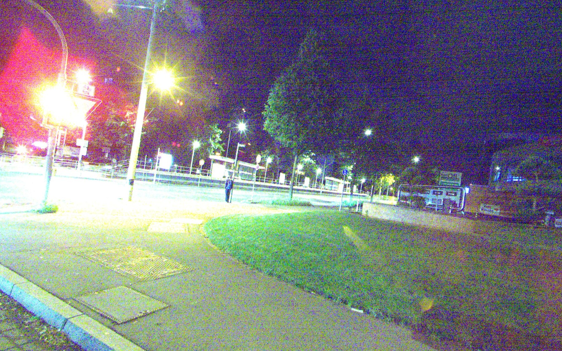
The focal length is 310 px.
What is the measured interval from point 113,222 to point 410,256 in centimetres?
702

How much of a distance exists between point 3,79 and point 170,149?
33892 mm

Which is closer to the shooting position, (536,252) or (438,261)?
(438,261)

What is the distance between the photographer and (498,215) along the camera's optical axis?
54.0 m

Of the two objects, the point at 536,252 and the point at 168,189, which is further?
the point at 168,189

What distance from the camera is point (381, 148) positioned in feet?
117

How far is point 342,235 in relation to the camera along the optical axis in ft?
21.5

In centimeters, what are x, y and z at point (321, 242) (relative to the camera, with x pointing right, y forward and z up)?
(82, 621, -131)

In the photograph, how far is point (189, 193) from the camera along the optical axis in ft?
77.6

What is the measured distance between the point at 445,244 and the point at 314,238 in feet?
8.57

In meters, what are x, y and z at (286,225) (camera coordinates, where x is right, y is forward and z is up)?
(0.13, 7.80, -1.23)

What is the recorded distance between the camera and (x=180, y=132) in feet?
179

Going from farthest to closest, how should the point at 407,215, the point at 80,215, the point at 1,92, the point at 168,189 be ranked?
the point at 1,92
the point at 168,189
the point at 80,215
the point at 407,215

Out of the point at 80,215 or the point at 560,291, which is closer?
the point at 560,291

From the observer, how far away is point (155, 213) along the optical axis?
1025 centimetres

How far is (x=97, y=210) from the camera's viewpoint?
382 inches

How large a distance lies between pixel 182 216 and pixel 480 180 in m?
61.4

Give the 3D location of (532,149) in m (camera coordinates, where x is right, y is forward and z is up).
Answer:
(36.35, 43.88, 3.56)

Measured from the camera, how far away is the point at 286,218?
9053 mm

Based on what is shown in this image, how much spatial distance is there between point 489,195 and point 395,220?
58.8 m

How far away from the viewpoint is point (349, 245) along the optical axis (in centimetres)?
602

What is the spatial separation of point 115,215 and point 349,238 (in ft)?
22.8

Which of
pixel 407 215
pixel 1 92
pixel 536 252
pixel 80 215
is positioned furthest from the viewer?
pixel 1 92
